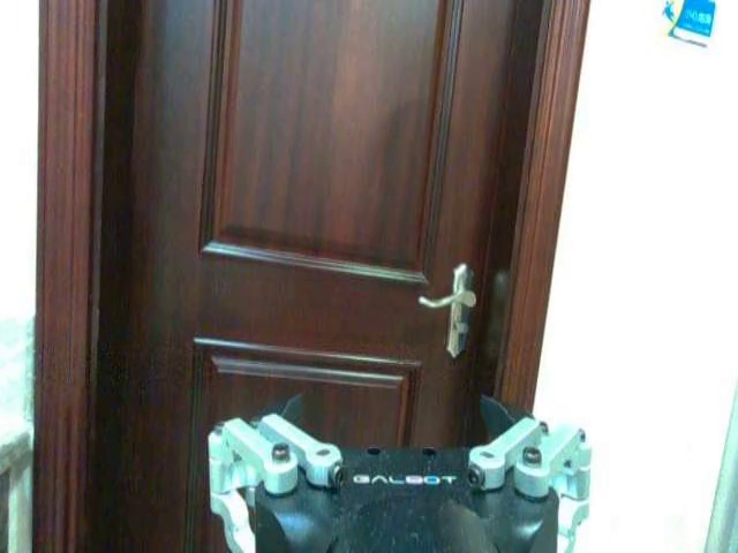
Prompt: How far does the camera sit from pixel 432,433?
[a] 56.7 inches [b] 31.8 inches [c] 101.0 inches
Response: b

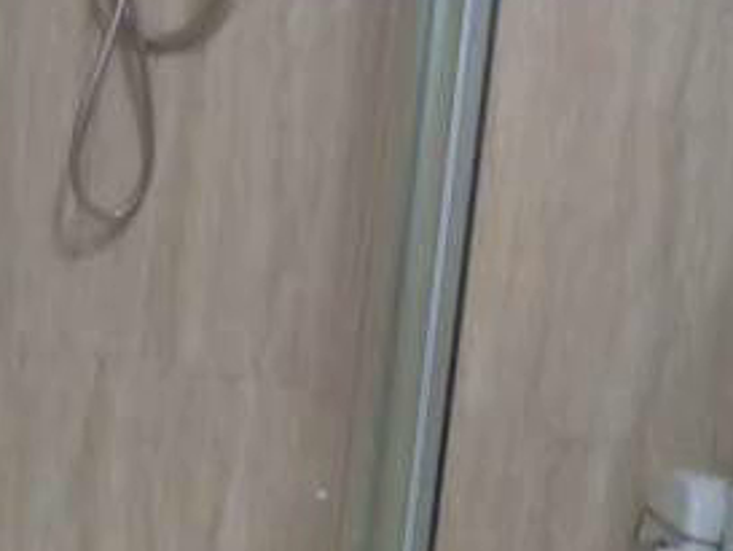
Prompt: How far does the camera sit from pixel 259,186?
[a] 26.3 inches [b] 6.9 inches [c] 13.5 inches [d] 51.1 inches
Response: d

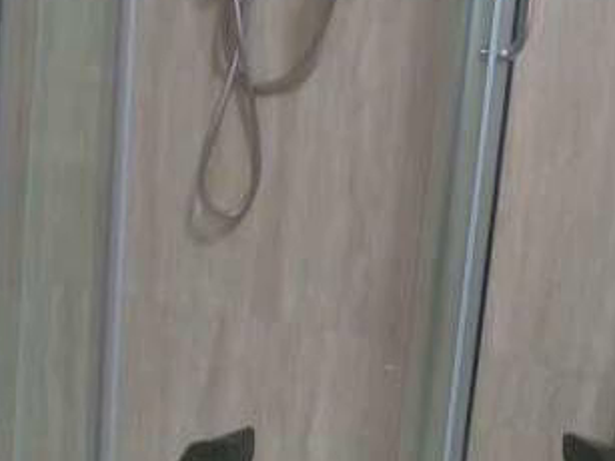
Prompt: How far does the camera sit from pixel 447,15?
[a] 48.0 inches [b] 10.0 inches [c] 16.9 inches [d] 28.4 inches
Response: a

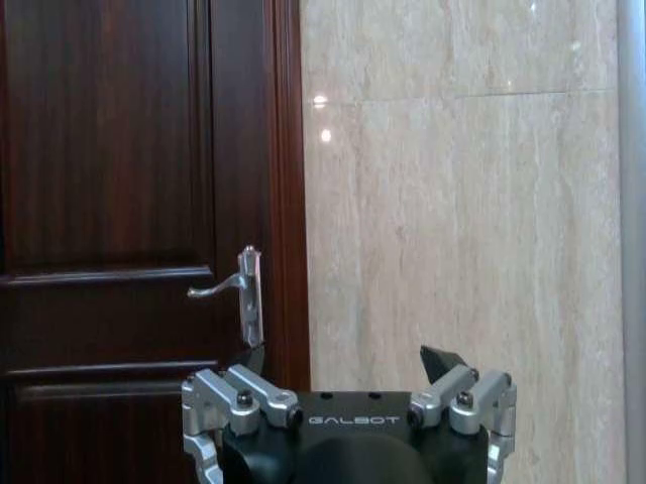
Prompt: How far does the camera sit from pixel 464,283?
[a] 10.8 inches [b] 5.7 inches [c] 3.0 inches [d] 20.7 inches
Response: d

